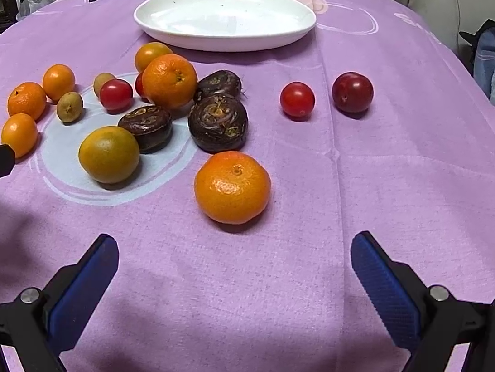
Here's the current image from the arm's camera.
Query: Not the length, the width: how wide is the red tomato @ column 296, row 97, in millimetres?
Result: 30 millimetres
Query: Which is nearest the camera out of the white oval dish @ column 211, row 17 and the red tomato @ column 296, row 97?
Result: the red tomato
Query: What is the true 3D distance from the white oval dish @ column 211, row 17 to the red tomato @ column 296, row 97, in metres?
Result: 0.255 metres
